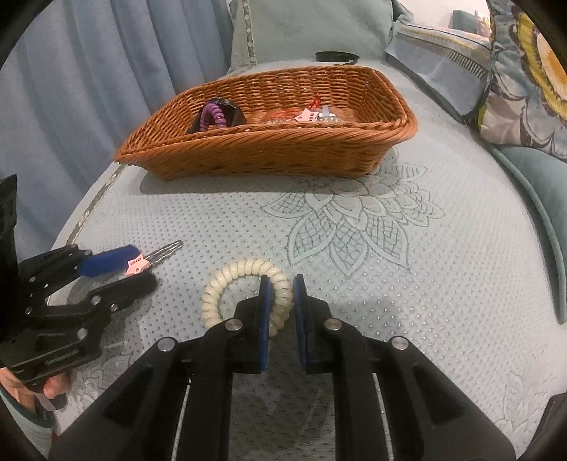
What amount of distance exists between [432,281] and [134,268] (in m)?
0.219

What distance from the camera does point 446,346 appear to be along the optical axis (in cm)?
8.8

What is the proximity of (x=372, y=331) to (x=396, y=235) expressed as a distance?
2.75 inches

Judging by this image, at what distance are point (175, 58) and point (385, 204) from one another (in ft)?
2.862

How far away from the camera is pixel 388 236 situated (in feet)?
0.462

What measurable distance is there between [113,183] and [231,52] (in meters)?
0.967

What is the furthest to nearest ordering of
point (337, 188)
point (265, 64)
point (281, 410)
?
1. point (265, 64)
2. point (337, 188)
3. point (281, 410)

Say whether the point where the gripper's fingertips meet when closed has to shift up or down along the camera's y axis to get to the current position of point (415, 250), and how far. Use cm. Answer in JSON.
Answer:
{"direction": "up", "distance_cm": 2.3}

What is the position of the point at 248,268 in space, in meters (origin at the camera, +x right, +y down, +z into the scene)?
(-0.021, 0.024, 0.136)

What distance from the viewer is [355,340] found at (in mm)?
69

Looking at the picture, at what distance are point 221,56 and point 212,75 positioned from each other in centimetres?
18.0

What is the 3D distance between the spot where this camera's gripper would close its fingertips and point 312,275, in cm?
2.0

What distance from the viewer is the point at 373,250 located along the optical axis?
0.136 m

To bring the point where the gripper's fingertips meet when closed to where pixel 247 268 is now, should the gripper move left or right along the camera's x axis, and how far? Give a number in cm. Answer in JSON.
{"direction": "left", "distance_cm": 2.3}

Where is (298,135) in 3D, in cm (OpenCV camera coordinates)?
(1.0, -5.8, 12.5)

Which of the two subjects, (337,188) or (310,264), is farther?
(337,188)

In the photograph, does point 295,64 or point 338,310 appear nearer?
point 338,310

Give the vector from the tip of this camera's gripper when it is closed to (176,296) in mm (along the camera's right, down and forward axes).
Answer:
(-77, 10, 8)

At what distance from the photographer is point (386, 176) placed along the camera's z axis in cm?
17.9

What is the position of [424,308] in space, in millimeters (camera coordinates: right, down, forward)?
(86, 47, 106)

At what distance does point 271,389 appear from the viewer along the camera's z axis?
0.095 meters

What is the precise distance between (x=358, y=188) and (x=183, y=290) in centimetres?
15.8

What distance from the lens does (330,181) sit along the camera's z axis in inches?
7.18

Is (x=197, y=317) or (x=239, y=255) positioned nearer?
(x=197, y=317)

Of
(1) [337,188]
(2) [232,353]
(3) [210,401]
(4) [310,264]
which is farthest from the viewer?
(1) [337,188]

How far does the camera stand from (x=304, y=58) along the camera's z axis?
77.3 centimetres

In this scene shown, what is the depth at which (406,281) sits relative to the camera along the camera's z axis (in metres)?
0.119
